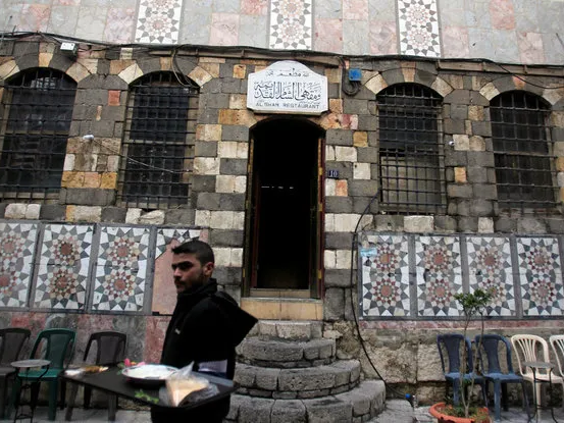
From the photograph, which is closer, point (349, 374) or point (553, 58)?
point (349, 374)

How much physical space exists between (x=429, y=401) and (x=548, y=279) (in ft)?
8.56

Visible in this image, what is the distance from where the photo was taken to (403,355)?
5444 millimetres

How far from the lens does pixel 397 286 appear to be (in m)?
5.61

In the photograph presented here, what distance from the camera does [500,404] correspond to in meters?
5.18

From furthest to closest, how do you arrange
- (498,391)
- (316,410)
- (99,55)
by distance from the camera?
1. (99,55)
2. (498,391)
3. (316,410)

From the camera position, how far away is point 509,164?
6376mm

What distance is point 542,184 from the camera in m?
6.39

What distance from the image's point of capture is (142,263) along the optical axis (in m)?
5.36

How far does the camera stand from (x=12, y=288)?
5149 millimetres

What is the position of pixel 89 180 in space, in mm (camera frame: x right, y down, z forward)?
(-2929, -465, 5540)

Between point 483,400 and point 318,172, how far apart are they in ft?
12.9

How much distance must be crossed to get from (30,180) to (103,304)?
232 cm

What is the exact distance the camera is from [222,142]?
580cm

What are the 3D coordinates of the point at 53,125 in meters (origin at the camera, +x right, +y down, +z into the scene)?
(-3.68, -1.38, 5.84)

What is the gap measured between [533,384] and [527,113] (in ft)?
14.1

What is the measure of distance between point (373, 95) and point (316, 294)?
3339 mm

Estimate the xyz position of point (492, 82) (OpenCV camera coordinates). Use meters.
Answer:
(3.49, -2.16, 6.40)

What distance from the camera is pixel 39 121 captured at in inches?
230

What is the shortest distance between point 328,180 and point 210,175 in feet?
6.00

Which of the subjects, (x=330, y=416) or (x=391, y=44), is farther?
(x=391, y=44)

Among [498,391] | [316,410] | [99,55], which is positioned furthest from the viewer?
[99,55]

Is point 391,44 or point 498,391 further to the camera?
point 391,44
